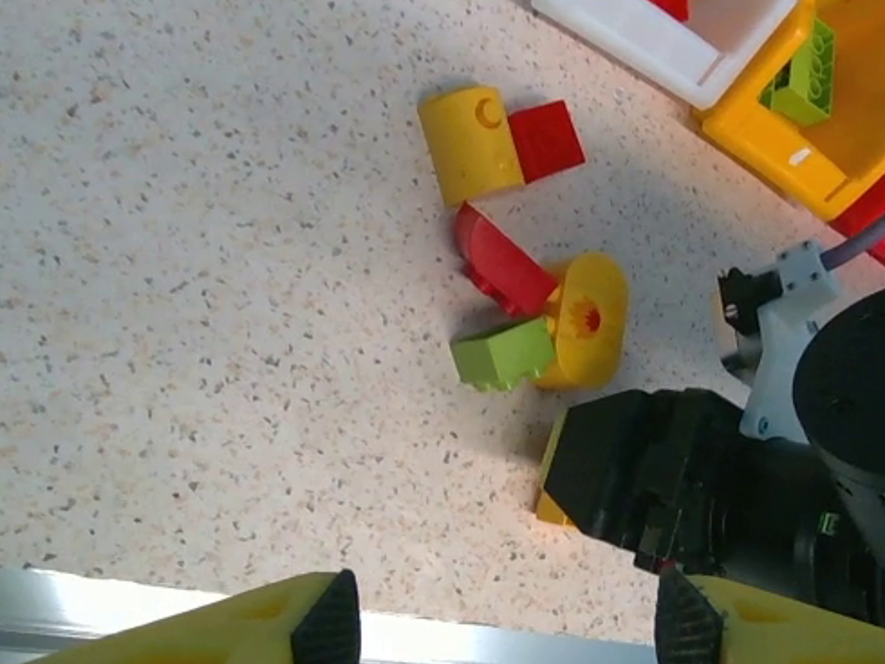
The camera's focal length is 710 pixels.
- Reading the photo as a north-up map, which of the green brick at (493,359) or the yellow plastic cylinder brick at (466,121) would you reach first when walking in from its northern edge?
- the yellow plastic cylinder brick
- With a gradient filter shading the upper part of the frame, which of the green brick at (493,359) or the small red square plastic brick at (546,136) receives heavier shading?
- the small red square plastic brick
